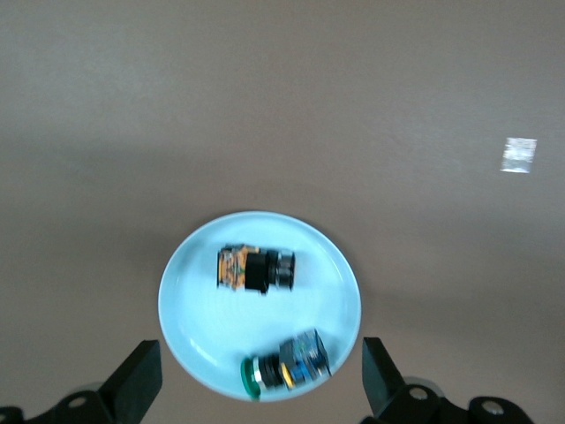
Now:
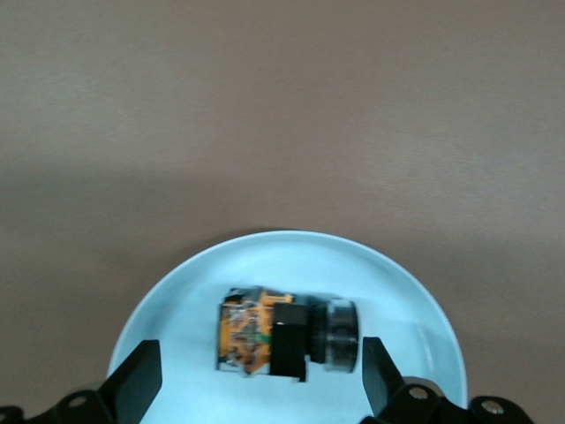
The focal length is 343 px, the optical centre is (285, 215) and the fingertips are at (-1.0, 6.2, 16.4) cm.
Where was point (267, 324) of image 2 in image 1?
[243, 264]
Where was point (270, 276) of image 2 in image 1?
[248, 237]
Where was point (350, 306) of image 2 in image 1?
[291, 255]
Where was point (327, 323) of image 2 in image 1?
[277, 264]
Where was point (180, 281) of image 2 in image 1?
[197, 238]
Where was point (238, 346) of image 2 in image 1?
[228, 275]
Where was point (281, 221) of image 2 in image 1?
[255, 204]
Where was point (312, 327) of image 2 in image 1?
[268, 266]
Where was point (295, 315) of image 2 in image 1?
[259, 259]
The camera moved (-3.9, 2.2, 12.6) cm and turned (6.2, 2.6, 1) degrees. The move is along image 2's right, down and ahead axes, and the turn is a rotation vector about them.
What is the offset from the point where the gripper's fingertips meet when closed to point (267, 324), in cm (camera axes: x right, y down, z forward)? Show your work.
Match in image 1: (243, 264)
Lens distortion: small
Corrected for the turn = (243, 264) rotated by (-6.2, -2.6, -1) degrees = (227, 304)
Parallax in x = 227 - 267 = -40 px
Pixels from centre = 227 - 285 = -58 px
Depth = (focal length · move right - pixels from centre · move ahead) / parallax = (343 · (-3.9) - (-58) · 12.6) / (-40) = (-1337.7 - (-730.8)) / (-40) = -606.9 / (-40) = 15.2 cm
Right of the camera = (x - centre x) · depth / focal length = (267 - 285) · 15.2 / 343 = -0.8 cm
Down from the camera = (y - centre y) · depth / focal length = (324 - 215) · 15.2 / 343 = 4.8 cm
From the fingertips = (right, down, depth) - fingertips = (-0.8, 4.8, 15.2) - (-1.0, 6.2, 16.4) = (0.2, -1.4, -1.2) cm
Would closing now pinch that exact spot? maybe
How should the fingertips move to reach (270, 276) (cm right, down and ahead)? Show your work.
Match in image 1: (248, 237)
Lens distortion: small
Corrected for the turn = (248, 237) rotated by (-6.2, -2.6, -1) degrees = (232, 276)
Parallax in x = 232 - 270 = -38 px
Pixels from centre = 232 - 285 = -53 px
Depth = (focal length · move right - pixels from centre · move ahead) / parallax = (343 · (-3.9) - (-53) · 12.6) / (-38) = (-1337.7 - (-667.8)) / (-38) = -669.9 / (-38) = 17.6 cm
Right of the camera = (x - centre x) · depth / focal length = (270 - 285) · 17.6 / 343 = -0.8 cm
Down from the camera = (y - centre y) · depth / focal length = (276 - 215) · 17.6 / 343 = 3.1 cm
From the fingertips = (right, down, depth) - fingertips = (-0.8, 3.1, 17.6) - (-1.0, 6.2, 16.4) = (0.2, -3.1, 1.2) cm
Would closing now pinch that exact spot? no
